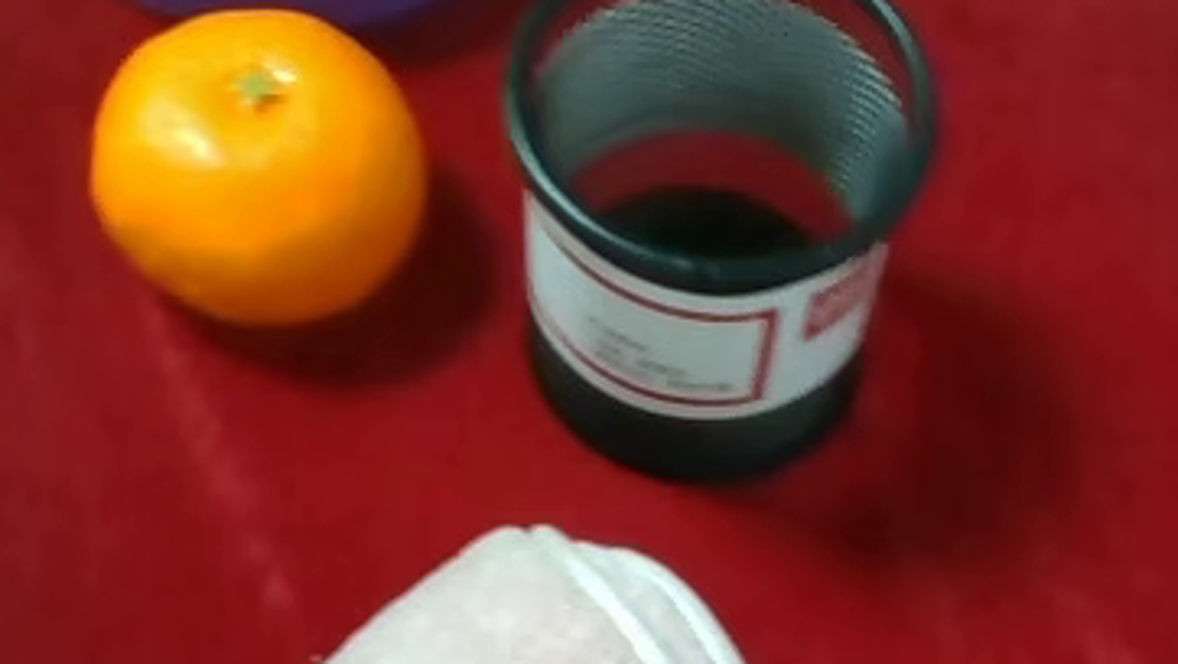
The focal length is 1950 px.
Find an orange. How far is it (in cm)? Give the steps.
Pixel: (258, 174)
Opposite edges: (92, 167), (424, 167)
Size in the image = 424 − 92 = 332 px
True size ≈ 7.4 cm
Distance = focal length × true size ÷ size in the image = 1950 × 7.4 ÷ 332 = 43.5 cm
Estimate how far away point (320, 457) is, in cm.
46.1
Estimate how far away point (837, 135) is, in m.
0.443
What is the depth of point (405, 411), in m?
0.468
